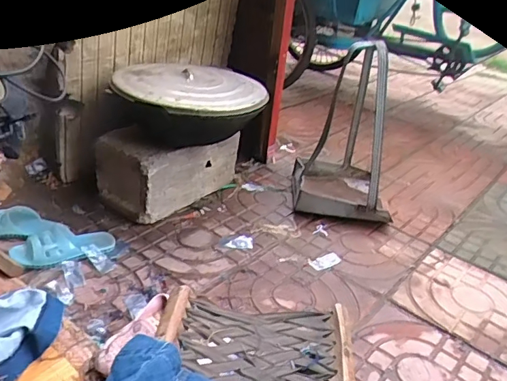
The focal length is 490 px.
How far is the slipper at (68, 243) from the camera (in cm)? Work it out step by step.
Edge pixels: (11, 258), (111, 233)
True size parallel to the image plane: about 23.5 cm
Apparent size = sqrt((111 - 11)^2 + (258 - 233)^2) = 103 px
Distance from the camera = focal length * true size / apparent size = 490 * 23.5 / 103 = 111.8 cm
